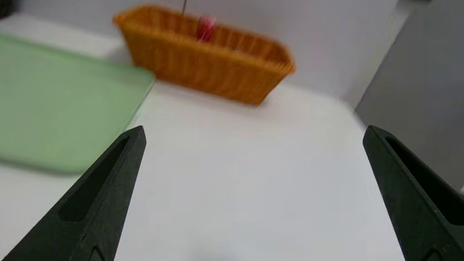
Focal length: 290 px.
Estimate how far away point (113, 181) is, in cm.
8.6
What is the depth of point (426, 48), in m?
0.71
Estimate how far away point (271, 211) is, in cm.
29.1
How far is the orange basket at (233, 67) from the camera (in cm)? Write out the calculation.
Actual size ≈ 25.0 cm
Edge pixels: (121, 32), (283, 78)
Apparent size = √((283 - 121)² + (78 - 32)²) = 168 px
Distance = focal length × actual size / apparent size = 290 × 25.0 / 168 = 43.2 cm
